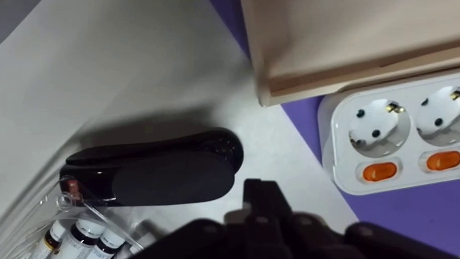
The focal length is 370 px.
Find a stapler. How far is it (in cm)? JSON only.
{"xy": [153, 174], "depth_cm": 24.3}
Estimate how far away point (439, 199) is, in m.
0.297
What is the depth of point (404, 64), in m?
0.250
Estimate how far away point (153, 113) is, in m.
0.289
